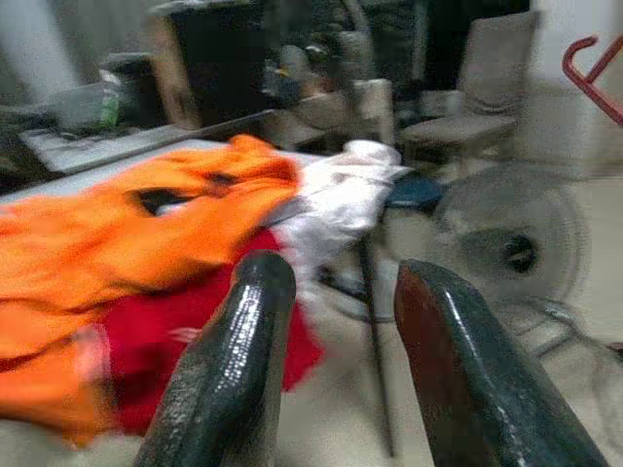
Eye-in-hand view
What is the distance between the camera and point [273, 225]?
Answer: 41.7 cm
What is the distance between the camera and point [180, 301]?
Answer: 32.6 cm
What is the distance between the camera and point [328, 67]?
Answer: 112.6 cm
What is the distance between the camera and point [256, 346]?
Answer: 6.4 cm
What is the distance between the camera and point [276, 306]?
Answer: 7.3 cm
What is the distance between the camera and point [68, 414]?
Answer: 26.8 cm
